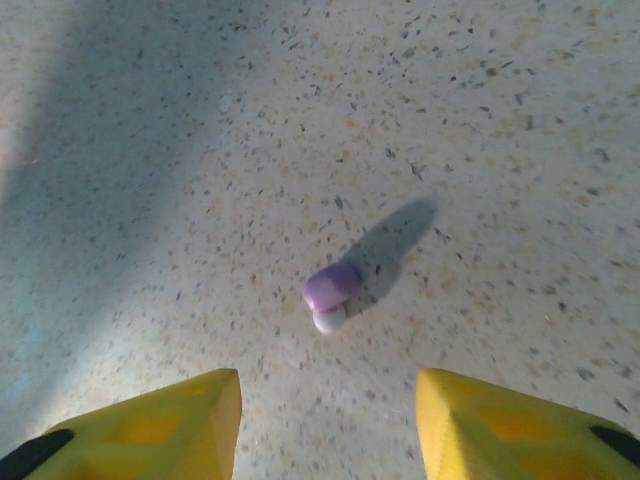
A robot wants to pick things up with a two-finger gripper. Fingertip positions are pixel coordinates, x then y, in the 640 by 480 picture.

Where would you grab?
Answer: [[292, 272], [380, 315]]

